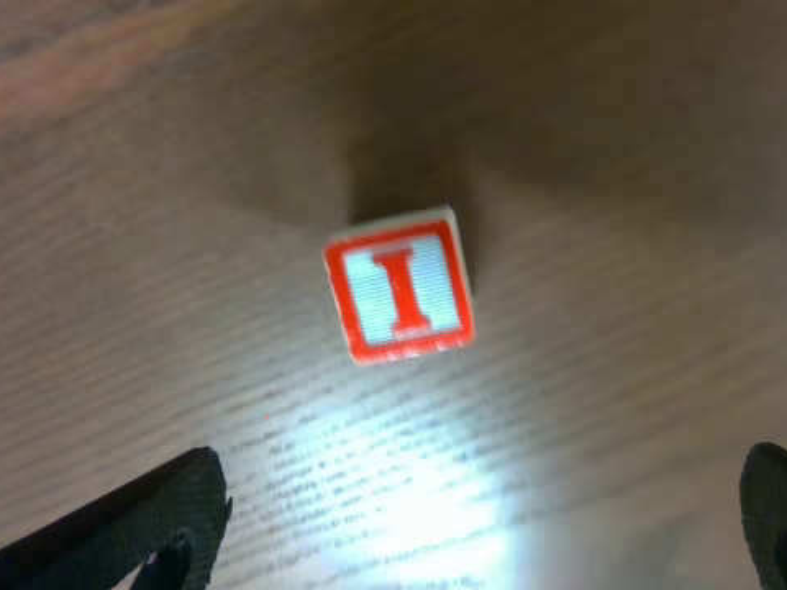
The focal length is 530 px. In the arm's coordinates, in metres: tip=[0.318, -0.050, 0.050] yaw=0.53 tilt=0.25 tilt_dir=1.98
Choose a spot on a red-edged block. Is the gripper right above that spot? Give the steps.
Red-edged block: pixel (392, 263)
Spot straight below the gripper: (467, 374)
Gap right in the picture ≈ -0.017 m
Gap up in the picture ≈ 0.037 m
Picture right, in the arm's axes = (cos(yaw), sin(yaw)) = (cos(0.53), sin(0.53)) = (0.863, 0.506)
Picture up, in the arm's axes = (-sin(yaw), cos(yaw)) = (-0.506, 0.863)
Move = gap right × picture right + gap up × picture up = -0.017 × (0.863, 0.506) + 0.037 × (-0.506, 0.863) = (-0.033, 0.023) m
New position = tip + move = (0.318, -0.050) + (-0.033, 0.023) = (0.285, -0.027) m
Length of the move = √((-0.033)² + 0.023²) = 0.040 m
Lined up (within 0.02 m)? 0.040 ≥ 0.02, so no
